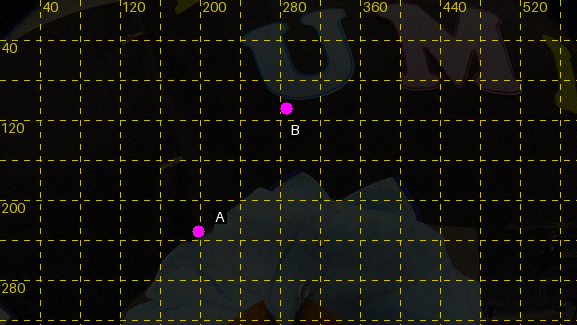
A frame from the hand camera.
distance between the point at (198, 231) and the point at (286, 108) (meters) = 0.719
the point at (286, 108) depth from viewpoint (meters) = 0.717
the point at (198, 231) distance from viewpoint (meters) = 0.971
